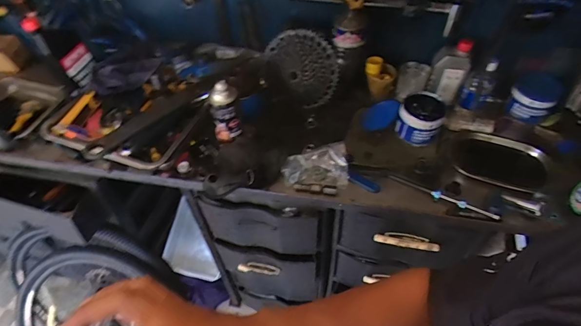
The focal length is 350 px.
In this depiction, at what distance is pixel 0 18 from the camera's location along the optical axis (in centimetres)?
101.8

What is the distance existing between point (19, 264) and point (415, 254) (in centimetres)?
127.7

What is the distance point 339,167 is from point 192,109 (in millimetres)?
383

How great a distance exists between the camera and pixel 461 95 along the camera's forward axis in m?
0.885

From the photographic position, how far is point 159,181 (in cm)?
80.3

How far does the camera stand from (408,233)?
796 mm

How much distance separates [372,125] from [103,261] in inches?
36.13

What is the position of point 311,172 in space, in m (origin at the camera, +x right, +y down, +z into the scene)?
(0.049, 0.021, 0.801)

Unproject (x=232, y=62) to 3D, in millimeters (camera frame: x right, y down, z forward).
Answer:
(-167, -291, 1009)

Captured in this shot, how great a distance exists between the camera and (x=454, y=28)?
2.821ft

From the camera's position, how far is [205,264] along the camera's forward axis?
1425mm

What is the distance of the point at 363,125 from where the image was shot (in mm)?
884

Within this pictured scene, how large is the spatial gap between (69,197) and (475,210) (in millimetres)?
1082

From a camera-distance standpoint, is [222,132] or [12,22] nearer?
[222,132]

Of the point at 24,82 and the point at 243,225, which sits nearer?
the point at 243,225

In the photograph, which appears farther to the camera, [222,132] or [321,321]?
[222,132]

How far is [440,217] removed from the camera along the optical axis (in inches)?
27.57

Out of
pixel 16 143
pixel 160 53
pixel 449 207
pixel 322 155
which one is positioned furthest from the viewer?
pixel 160 53

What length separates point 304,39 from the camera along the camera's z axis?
86.8 cm

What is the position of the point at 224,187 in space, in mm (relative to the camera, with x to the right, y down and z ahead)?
(-144, 54, 762)

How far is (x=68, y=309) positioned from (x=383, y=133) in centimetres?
122.1

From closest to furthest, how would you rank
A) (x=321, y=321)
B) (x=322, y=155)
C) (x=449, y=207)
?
(x=321, y=321)
(x=449, y=207)
(x=322, y=155)

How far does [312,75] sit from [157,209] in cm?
82.1
